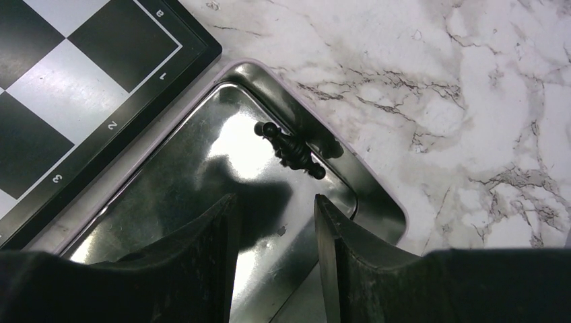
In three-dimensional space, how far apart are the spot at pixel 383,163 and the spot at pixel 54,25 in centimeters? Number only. 18.6
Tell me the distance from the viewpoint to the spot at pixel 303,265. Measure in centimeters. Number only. 17.9
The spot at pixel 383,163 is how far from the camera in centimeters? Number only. 19.5
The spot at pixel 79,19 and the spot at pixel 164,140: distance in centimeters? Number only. 6.2
